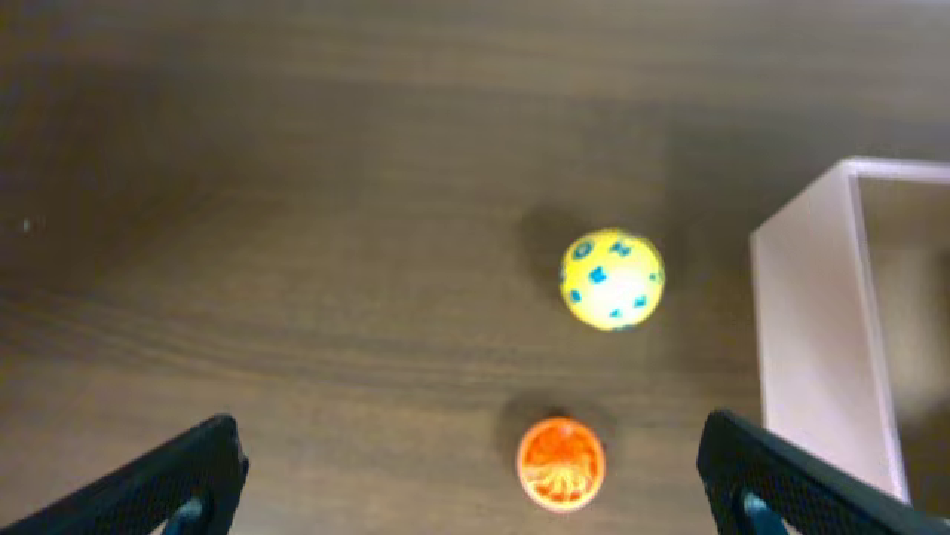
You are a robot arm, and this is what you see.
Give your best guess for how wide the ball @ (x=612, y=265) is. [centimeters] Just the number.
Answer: 6.5
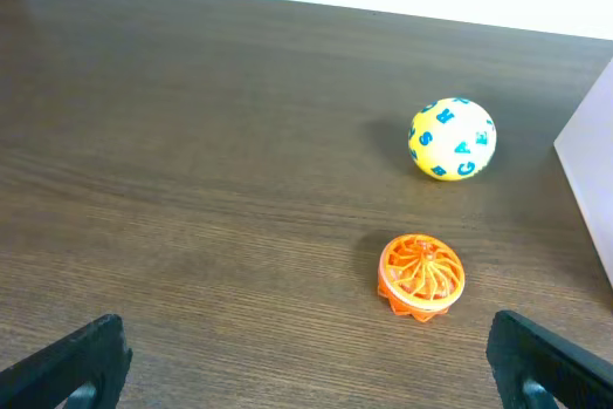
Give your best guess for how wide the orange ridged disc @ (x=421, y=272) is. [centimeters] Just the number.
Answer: 5.1
